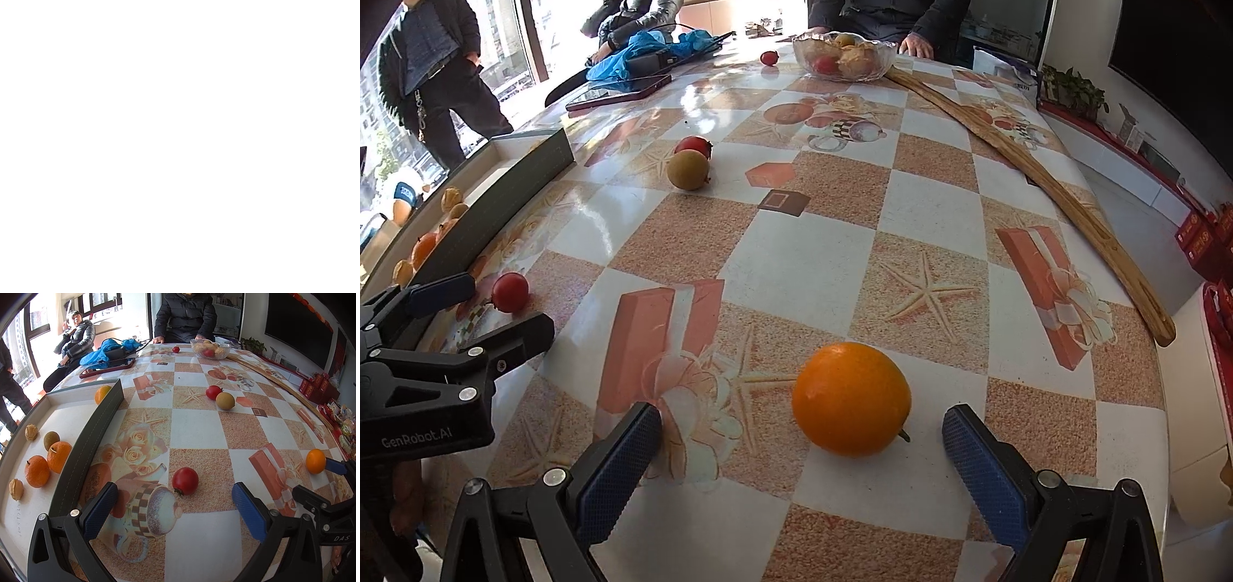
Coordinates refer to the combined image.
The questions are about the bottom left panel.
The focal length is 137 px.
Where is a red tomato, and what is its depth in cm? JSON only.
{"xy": [185, 480], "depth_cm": 10.1}
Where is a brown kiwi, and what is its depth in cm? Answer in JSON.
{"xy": [225, 400], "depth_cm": 16.7}
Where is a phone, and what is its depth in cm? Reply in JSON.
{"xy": [107, 367], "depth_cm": 28.9}
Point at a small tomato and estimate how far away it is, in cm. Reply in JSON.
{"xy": [175, 349], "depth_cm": 35.3}
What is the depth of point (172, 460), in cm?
13.2
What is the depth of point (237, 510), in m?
0.101
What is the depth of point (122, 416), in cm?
17.1
